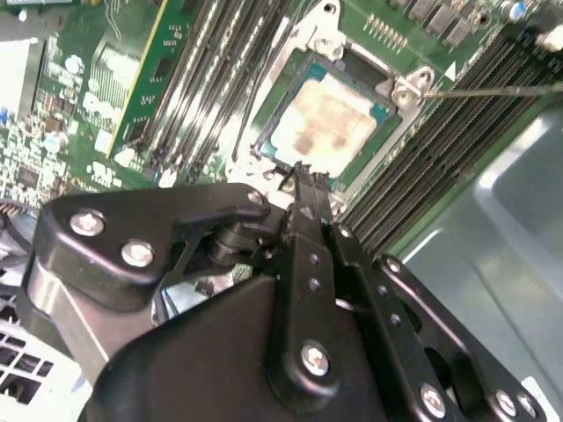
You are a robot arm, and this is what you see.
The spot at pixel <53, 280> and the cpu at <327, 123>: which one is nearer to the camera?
The spot at pixel <53, 280>.
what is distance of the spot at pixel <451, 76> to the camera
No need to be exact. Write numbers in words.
One hundred sixty-seven millimetres.
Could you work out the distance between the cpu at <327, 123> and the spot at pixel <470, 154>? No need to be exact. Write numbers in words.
Eighty-one millimetres.
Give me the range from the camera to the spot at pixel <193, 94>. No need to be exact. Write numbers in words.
One hundred seventy-three millimetres.
